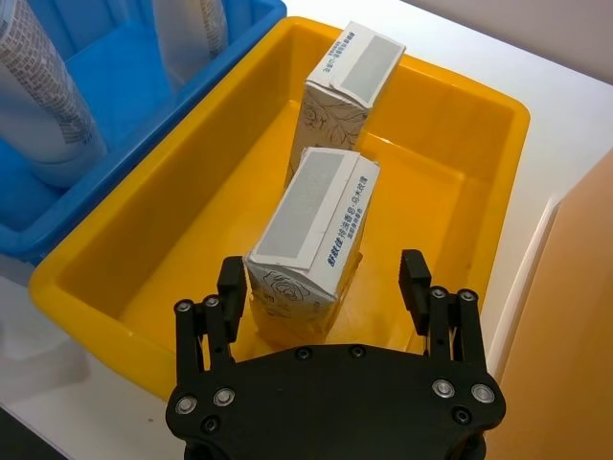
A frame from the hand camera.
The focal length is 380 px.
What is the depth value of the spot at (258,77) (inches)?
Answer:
10 inches
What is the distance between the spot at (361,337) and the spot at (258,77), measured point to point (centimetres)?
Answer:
18 centimetres
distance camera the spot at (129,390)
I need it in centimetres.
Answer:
20 centimetres
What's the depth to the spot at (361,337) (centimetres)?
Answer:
22 centimetres
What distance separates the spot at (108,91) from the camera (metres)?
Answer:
0.30 metres
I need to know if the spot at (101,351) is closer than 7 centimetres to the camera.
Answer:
no
